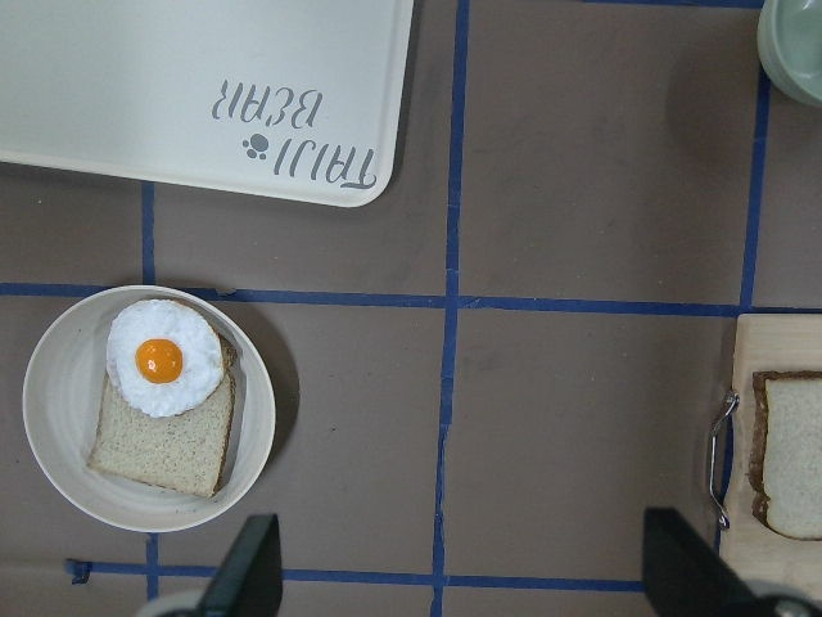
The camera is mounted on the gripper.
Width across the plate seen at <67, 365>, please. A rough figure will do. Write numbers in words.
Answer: twenty centimetres
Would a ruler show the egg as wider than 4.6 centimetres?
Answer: yes
